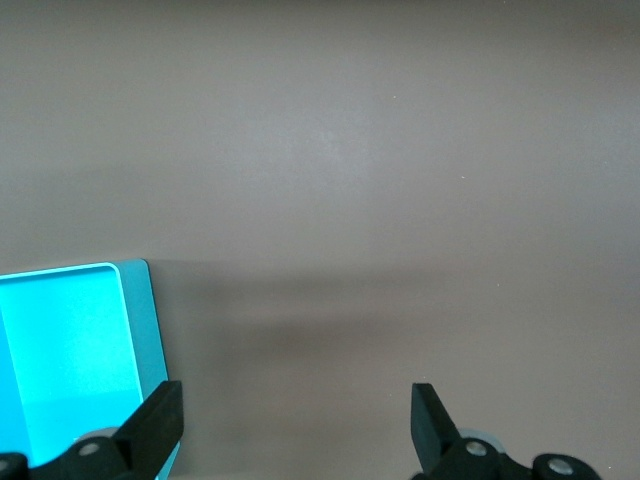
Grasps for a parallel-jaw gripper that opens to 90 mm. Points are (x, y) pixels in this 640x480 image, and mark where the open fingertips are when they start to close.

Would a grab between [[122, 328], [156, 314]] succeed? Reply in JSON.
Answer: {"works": true}

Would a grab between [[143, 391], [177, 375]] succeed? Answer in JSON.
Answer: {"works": false, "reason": "off_balance"}

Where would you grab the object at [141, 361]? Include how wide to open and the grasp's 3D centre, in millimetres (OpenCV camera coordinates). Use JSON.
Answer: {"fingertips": [[119, 329], [157, 309]], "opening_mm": 59, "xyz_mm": [-244, 99, 509]}

